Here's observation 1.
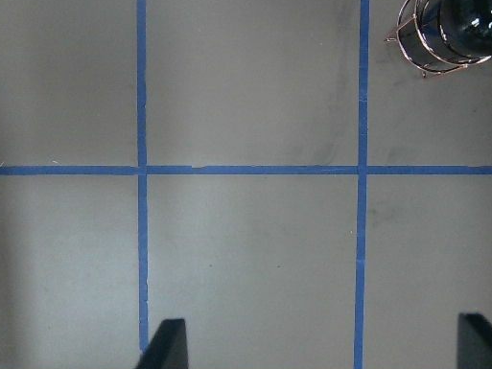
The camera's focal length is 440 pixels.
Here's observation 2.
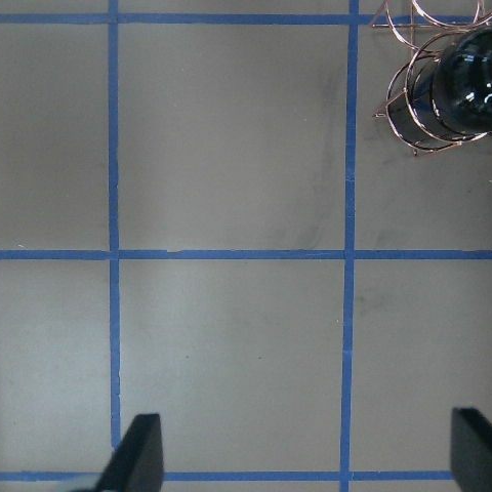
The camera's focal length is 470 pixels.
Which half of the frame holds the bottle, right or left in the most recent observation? right
